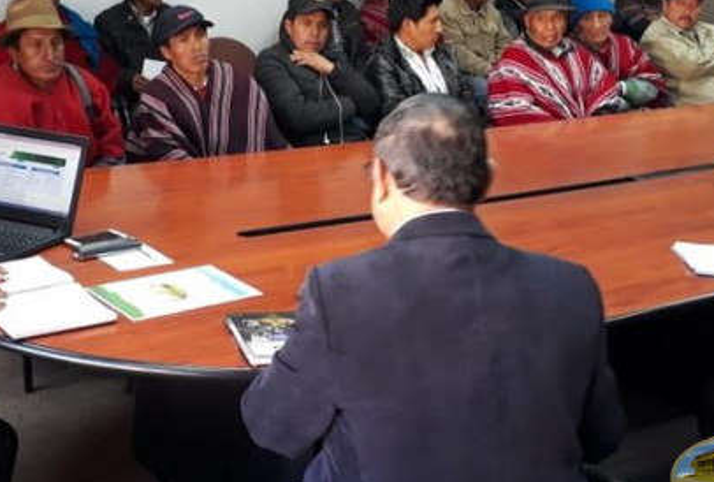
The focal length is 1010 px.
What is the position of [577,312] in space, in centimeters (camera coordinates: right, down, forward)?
(30, 10, 144)

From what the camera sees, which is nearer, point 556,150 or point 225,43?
point 556,150

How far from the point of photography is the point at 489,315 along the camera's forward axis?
1378mm

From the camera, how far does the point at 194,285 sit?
2031 mm

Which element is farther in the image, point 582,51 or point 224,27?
point 224,27

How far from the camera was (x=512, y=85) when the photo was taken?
4.04 m

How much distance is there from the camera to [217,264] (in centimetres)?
216

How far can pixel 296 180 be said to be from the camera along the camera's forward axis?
291 centimetres

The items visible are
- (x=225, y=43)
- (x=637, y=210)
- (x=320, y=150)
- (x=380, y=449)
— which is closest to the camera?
(x=380, y=449)

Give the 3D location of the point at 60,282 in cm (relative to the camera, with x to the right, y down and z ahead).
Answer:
(-59, 8, 198)

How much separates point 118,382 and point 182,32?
115cm

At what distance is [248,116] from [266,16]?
2.62m

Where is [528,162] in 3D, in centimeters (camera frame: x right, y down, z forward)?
(54, -25, 324)

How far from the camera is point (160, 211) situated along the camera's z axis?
251 centimetres

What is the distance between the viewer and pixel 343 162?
314 centimetres

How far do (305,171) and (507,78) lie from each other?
136cm

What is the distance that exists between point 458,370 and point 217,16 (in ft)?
15.4

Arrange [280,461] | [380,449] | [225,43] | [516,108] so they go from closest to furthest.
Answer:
[380,449], [280,461], [516,108], [225,43]

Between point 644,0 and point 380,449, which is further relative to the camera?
point 644,0

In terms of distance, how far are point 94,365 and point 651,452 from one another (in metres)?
1.85

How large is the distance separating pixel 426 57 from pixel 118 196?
6.61 feet

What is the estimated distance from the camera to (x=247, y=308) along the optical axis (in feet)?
6.37

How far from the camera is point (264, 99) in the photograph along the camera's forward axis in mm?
3558
